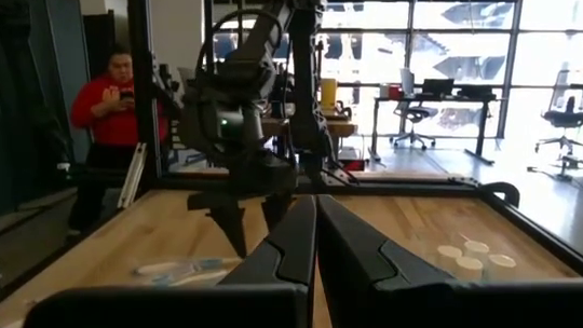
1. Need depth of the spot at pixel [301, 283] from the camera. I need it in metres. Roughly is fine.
0.06 metres
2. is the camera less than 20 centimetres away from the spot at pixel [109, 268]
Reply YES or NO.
NO
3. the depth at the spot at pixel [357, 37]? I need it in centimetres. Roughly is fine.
435 centimetres
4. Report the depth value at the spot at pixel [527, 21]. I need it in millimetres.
3937 millimetres
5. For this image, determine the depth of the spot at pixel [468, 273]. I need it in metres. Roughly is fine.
0.32 metres
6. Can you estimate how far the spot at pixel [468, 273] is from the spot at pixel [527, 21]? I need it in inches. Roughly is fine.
187 inches
